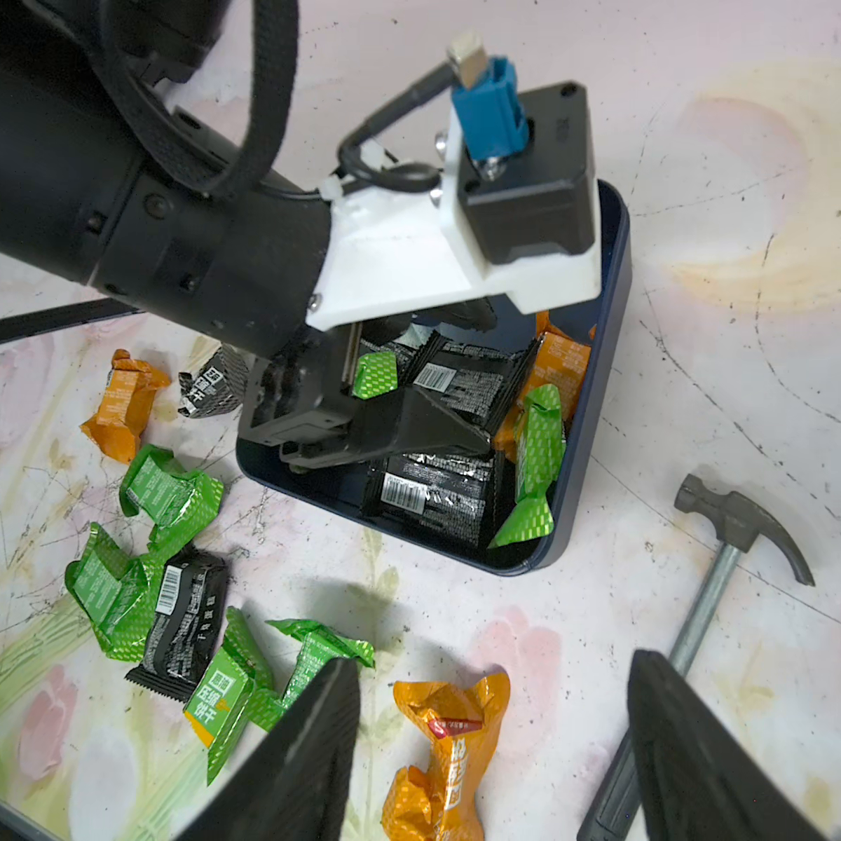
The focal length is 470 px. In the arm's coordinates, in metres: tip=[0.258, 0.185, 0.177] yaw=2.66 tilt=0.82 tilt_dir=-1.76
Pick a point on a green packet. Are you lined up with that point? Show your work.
Green packet: pixel (529, 523)
Going straight down, the gripper lands at: (582, 617)
Gap right in the picture ≈ -0.013 m
Gap up in the picture ≈ 0.038 m
Picture right, in the arm's axes = (cos(yaw), sin(yaw)) = (cos(2.66), sin(2.66)) = (-0.886, 0.463)
Picture up, in the arm's axes = (-sin(yaw), cos(yaw)) = (-0.463, -0.886)
Move = gap right × picture right + gap up × picture up = -0.013 × (-0.886, 0.463) + 0.038 × (-0.463, -0.886) = (-0.006, -0.040) m
Target = tip + move = (0.258, 0.185) + (-0.006, -0.040) = (0.252, 0.145) m
Distance to move = √((-0.006)² + (-0.040)²) = 0.040 m
Lined up (within 0.02 m)? 0.040 ≥ 0.02, so no
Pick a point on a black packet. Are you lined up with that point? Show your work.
Black packet: pixel (183, 635)
Going straight down, the gripper lands at: (582, 617)
Gap right in the picture ≈ -0.246 m
Gap up in the picture ≈ -0.018 m
Picture right, in the arm's axes = (cos(yaw), sin(yaw)) = (cos(2.66), sin(2.66)) = (-0.886, 0.463)
Picture up, in the arm's axes = (-sin(yaw), cos(yaw)) = (-0.463, -0.886)
Move = gap right × picture right + gap up × picture up = -0.246 × (-0.886, 0.463) + (-0.018) × (-0.463, -0.886) = (0.226, -0.098) m
Target = tip + move = (0.258, 0.185) + (0.226, -0.098) = (0.484, 0.087) m
Distance to move = √(0.226² + (-0.098)²) = 0.246 m
Lined up (within 0.02 m)? 0.246 ≥ 0.02, so no
